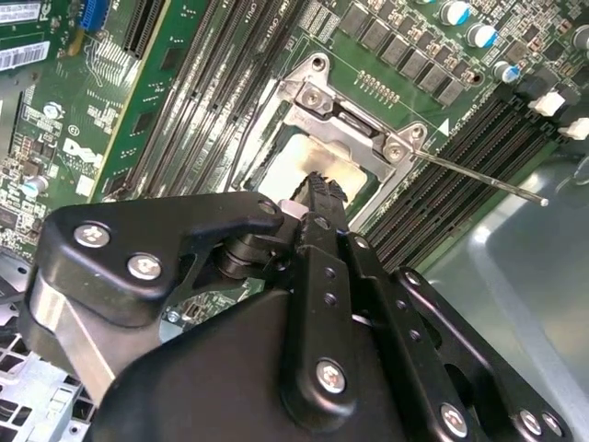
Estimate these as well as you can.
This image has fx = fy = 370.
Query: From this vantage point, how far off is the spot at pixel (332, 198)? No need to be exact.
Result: About 6 in
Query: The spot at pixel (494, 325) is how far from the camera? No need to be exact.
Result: About 6 in
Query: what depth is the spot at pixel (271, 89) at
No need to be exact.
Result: About 6 in
